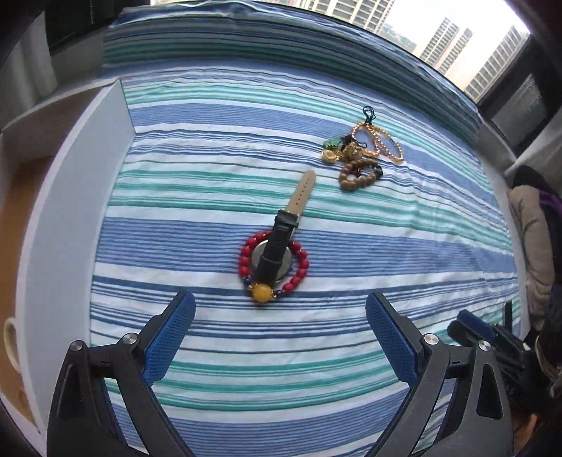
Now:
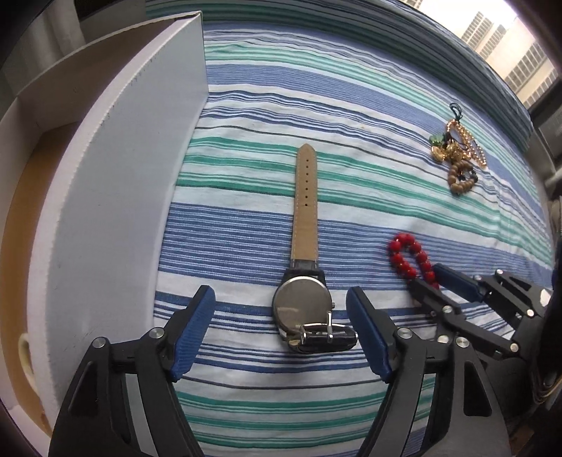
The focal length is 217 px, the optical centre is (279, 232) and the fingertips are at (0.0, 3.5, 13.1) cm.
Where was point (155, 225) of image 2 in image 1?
[93, 231]
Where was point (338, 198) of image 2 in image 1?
[213, 206]
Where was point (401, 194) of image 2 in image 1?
[275, 196]
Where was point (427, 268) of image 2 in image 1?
[302, 257]
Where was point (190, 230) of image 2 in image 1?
[115, 234]
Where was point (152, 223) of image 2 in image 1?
[91, 230]
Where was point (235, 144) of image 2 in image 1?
[146, 174]
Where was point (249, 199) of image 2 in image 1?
[152, 211]
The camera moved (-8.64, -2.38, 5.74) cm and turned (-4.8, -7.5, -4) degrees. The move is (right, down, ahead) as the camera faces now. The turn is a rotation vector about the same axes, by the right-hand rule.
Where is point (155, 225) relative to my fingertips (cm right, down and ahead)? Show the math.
Same point in image 1: (93, 231)
Lens distortion: too large to triangulate
Depth by eye ≈ 13.1 cm
Right of the camera ≈ -8.5 cm
Down from the camera ≈ -0.5 cm
Offset = (right, down, depth) − fingertips = (-8.5, -0.5, 13.1) − (0.0, 3.5, 13.1) = (-8.5, -4.0, 0.0) cm
Is that point where the fingertips would close? no
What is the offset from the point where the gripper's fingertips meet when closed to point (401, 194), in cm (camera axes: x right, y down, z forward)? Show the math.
Same point in image 1: (275, 196)
Lens distortion: too large to triangulate
Depth by eye ≈ 18.2 cm
Right of the camera ≈ 11.7 cm
Down from the camera ≈ -3.7 cm
Offset = (right, down, depth) − fingertips = (11.7, -3.7, 18.2) − (0.0, 3.5, 13.1) = (11.7, -7.2, 5.1) cm
Is that point where the fingertips would close? no
